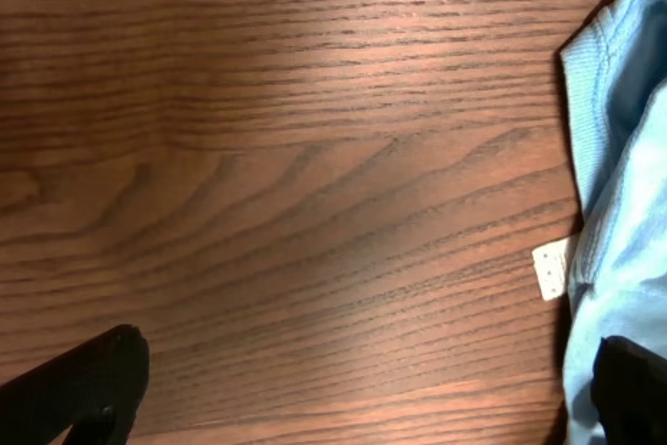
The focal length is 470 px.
Operator: Compute the distance along the gripper's forward axis from the finger tips to the white tag seen at (552,256).
Robot: About 4.0 inches
Operator: To center the gripper on the white tag seen at (552,256), go left or right?
Robot: Right
